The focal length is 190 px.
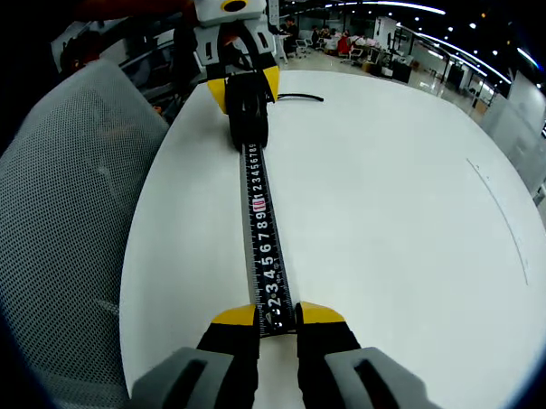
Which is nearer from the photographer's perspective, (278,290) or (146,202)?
(278,290)

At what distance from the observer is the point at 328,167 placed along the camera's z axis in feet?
0.685

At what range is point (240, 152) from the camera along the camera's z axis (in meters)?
0.223

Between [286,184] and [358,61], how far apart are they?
4.882 meters

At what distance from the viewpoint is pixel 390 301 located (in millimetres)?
119

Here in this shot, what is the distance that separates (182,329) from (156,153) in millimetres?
246

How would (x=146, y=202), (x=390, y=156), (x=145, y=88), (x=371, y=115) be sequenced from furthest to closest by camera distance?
(x=145, y=88) → (x=371, y=115) → (x=390, y=156) → (x=146, y=202)

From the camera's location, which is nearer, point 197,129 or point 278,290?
point 278,290

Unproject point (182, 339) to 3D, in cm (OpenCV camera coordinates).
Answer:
(-7.2, 10.2, 10.7)

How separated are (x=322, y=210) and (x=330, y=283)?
0.069 m

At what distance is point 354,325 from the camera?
11.1cm

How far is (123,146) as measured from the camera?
0.665ft

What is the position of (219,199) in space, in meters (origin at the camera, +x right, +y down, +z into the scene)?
(-0.054, -0.005, 0.186)

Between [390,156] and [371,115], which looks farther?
[371,115]

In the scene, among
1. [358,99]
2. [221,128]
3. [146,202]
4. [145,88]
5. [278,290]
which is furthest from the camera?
[145,88]

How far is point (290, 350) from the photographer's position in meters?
0.103

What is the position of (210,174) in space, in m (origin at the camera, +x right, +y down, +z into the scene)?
(-0.072, -0.035, 0.209)

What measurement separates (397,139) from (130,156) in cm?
41.1

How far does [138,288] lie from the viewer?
0.131 m

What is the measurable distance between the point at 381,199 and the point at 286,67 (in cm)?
371.3

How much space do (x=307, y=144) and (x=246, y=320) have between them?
0.702ft

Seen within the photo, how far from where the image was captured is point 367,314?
0.377ft

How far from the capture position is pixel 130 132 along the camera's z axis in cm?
21.5
